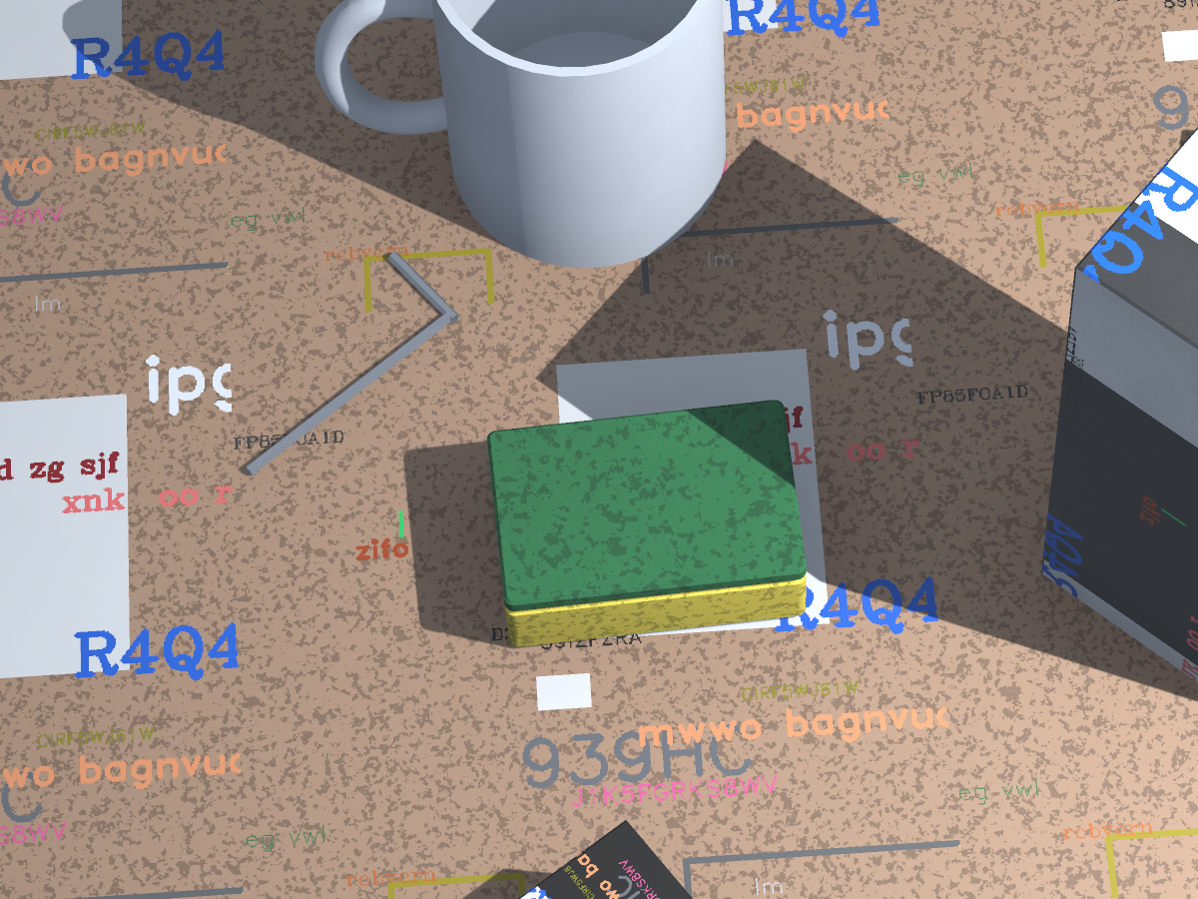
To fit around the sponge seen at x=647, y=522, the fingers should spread 0.09 m.
